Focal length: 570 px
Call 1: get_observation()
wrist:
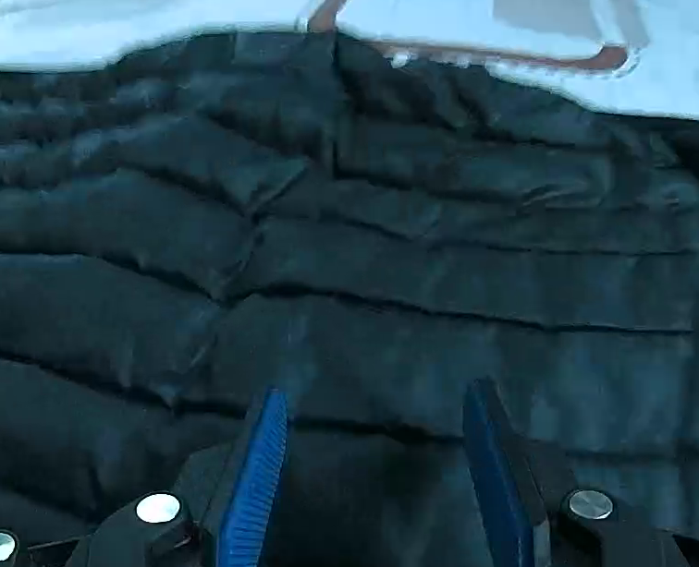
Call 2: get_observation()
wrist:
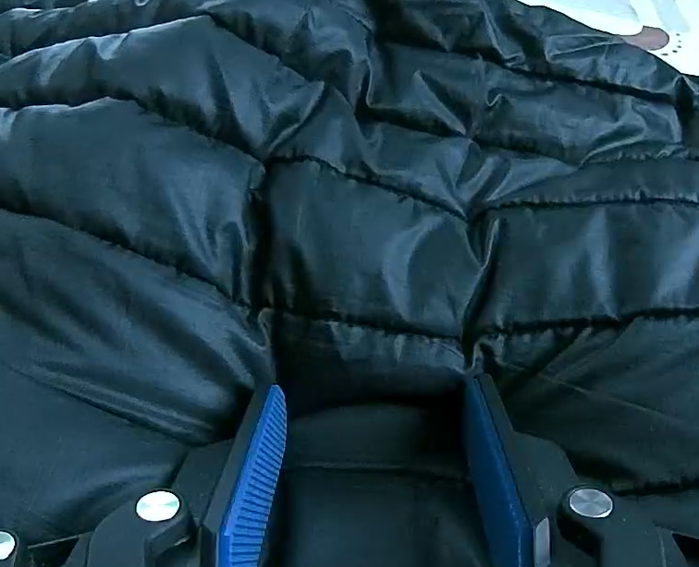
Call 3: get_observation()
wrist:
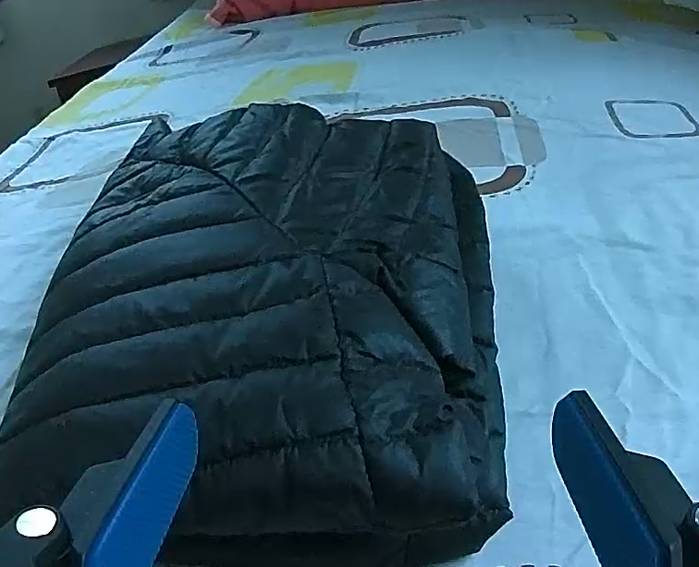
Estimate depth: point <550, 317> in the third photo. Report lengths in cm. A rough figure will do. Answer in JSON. {"estimate_cm": 35}
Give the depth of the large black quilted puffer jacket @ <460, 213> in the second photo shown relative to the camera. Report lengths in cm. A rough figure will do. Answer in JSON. {"estimate_cm": 16}
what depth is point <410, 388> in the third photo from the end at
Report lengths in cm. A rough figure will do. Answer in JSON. {"estimate_cm": 19}
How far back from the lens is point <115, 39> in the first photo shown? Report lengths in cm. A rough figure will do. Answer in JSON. {"estimate_cm": 40}
